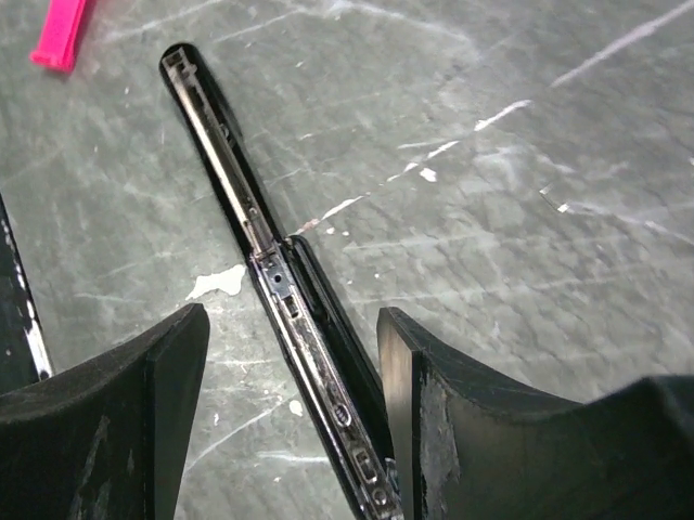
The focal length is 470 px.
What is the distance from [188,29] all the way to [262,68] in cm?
6.5

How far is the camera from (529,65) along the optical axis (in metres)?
0.253

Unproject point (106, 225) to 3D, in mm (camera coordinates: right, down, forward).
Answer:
(-154, -22, 289)

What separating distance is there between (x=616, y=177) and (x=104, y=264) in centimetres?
28.9

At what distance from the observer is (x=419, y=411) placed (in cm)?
9.6

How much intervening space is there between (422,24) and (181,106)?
0.478 ft

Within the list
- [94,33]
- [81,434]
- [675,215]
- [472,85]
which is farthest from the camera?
[94,33]

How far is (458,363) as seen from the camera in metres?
0.096

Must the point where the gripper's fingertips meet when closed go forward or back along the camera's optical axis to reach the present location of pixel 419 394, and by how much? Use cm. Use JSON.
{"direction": "back", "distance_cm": 5.3}

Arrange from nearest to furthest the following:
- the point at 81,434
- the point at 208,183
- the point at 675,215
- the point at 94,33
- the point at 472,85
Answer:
the point at 81,434, the point at 675,215, the point at 472,85, the point at 208,183, the point at 94,33

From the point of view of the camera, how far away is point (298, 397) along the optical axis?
0.247 metres

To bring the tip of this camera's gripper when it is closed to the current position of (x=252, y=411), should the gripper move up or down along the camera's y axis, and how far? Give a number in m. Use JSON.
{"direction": "down", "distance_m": 0.064}

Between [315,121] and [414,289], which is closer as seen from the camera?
[414,289]

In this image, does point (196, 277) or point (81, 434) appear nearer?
point (81, 434)

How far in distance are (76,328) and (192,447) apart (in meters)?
0.107

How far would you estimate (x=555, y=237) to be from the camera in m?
0.236

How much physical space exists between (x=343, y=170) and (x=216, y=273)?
0.307 ft

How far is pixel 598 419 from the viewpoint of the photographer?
4.3cm

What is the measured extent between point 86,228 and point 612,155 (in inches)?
11.97

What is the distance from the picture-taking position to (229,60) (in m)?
0.290

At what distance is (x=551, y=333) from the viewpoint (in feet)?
0.754

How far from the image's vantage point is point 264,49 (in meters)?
0.287

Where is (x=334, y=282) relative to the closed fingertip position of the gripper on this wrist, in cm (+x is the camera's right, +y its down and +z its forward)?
(1.0, -0.6, 10.6)

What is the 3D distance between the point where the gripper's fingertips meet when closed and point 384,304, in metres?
0.105

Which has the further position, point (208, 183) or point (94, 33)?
point (94, 33)

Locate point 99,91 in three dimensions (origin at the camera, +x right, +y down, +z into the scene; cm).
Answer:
(-17.0, -11.6, 30.8)

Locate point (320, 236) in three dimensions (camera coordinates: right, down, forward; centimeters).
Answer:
(-1.5, -1.3, 26.0)
